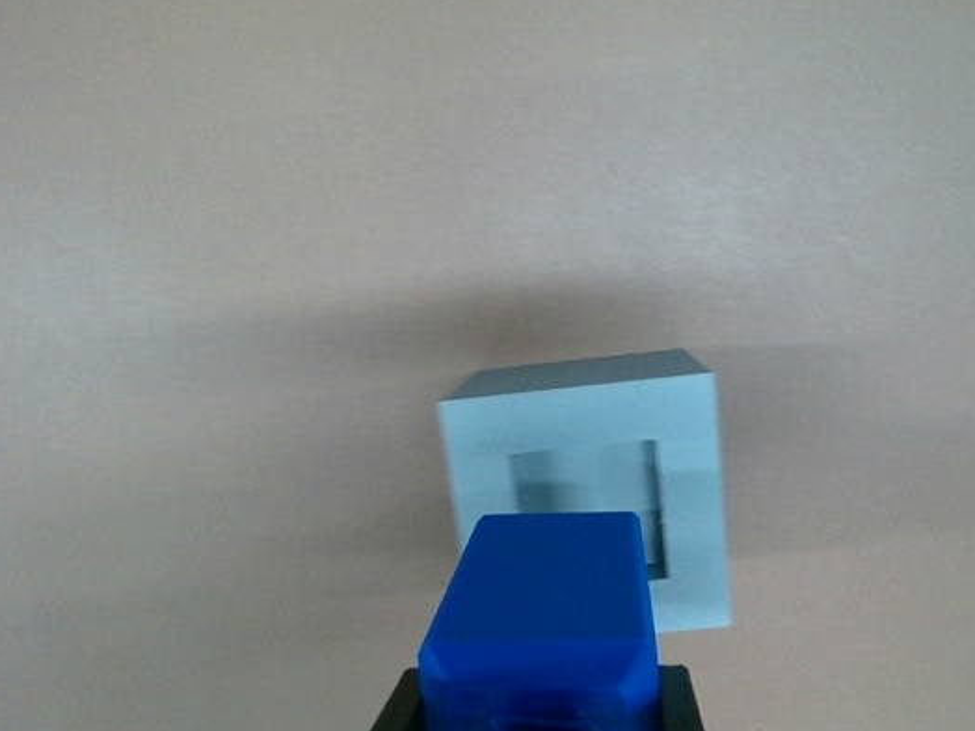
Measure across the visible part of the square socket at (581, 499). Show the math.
True size ≈ 9.1 cm
Opposite edges: (452, 511), (723, 487)
Size in the image = √((723 - 452)² + (511 - 487)²) = 272 px
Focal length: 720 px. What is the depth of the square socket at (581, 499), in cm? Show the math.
Depth = focal length · true size / size in the image = 720 · 9.1 / 272 = 24.1 cm
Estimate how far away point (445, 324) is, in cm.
30.4
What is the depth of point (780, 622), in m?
0.334
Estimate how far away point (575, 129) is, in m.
0.287
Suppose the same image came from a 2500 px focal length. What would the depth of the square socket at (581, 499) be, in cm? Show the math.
Depth = focal length · true size / size in the image = 2500 · 9.1 / 272 = 83.6 cm
